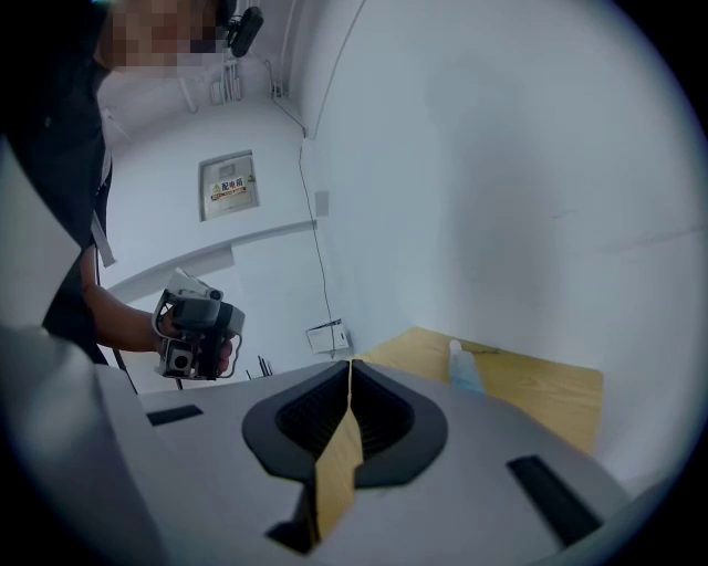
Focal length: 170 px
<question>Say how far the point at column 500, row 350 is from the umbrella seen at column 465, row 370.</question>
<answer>Around 19 cm, point to point.</answer>
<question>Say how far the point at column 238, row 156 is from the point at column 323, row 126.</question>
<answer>Around 78 cm, point to point.</answer>
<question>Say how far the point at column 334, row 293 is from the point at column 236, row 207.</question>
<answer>Around 101 cm, point to point.</answer>
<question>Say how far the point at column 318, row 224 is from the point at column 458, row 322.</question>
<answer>Around 113 cm, point to point.</answer>
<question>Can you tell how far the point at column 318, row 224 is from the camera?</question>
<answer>Roughly 124 cm from the viewpoint.</answer>
